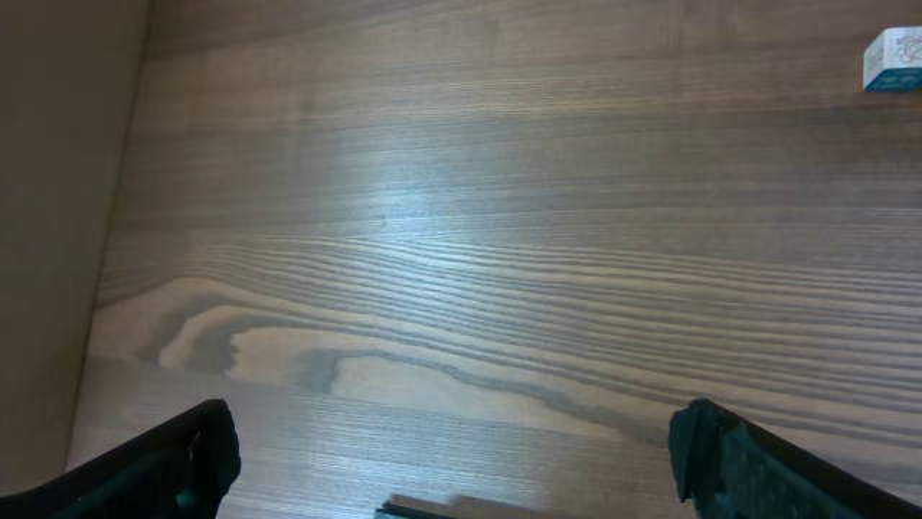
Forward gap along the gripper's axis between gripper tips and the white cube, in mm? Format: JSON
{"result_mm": 284}
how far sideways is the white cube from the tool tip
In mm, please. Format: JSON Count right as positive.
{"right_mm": 301}
